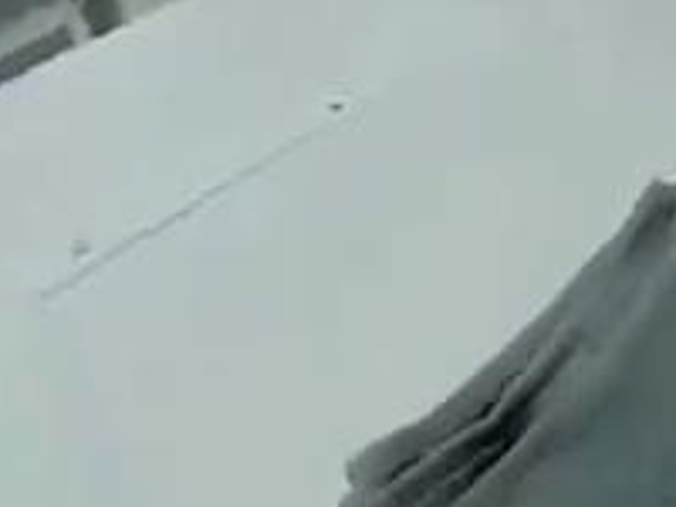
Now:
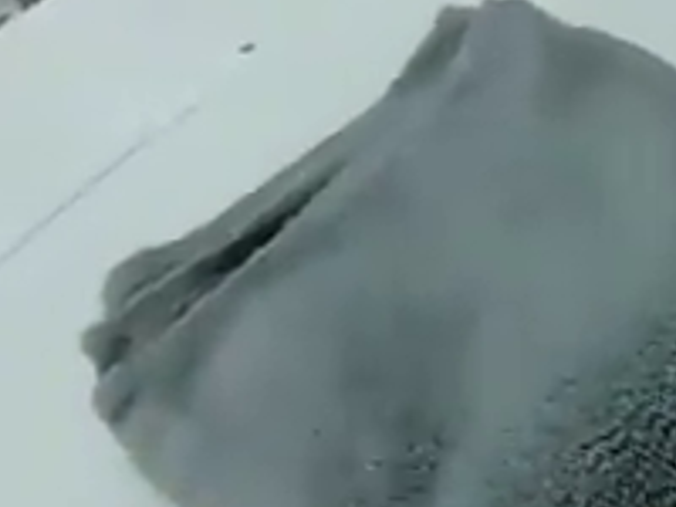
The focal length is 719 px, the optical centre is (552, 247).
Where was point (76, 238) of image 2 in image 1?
[185, 244]
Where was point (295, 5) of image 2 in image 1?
[379, 71]
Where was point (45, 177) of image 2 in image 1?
[149, 189]
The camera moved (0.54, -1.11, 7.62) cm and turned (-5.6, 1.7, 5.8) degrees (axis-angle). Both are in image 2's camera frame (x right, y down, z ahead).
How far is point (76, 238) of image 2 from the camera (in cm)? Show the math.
Same point in image 1: (185, 244)
Lens distortion: too large to triangulate
Depth ≈ 28.1 cm
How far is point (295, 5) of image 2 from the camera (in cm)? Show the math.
Same point in image 1: (379, 71)
Lens distortion: too large to triangulate
Depth ≈ 43.2 cm
